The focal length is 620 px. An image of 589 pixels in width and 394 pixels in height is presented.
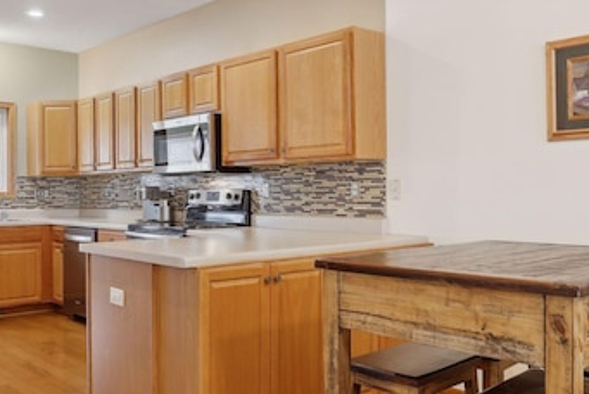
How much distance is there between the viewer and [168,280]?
2510 millimetres

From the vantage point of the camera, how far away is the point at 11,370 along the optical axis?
12.3ft

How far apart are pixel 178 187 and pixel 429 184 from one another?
233 cm

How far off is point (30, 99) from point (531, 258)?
554 centimetres

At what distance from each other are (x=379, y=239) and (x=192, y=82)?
2019 millimetres

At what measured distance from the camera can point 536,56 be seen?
316cm

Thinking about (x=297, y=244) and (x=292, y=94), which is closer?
(x=297, y=244)

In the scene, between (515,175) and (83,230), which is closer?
(515,175)

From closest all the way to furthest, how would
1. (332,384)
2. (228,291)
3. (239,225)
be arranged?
(332,384) < (228,291) < (239,225)

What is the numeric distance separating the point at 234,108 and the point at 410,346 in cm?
243

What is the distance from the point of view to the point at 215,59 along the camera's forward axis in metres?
4.79

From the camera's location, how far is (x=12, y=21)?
17.0ft

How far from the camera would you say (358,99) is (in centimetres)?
355

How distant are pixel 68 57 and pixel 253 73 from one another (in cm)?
331

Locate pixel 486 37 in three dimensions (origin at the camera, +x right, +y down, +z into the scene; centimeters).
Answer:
(98, -83, 333)

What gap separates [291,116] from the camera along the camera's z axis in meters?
3.78

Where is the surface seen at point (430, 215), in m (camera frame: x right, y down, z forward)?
(0.75, 0.10, 3.56)

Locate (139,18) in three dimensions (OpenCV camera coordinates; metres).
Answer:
(-1.35, -1.55, 5.23)

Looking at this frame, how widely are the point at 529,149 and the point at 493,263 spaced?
63.6 inches

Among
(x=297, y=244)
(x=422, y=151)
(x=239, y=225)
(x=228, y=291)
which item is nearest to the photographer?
(x=228, y=291)

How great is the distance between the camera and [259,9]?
4.46 meters

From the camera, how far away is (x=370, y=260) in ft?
6.01

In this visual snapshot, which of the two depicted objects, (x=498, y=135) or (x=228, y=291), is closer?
(x=228, y=291)
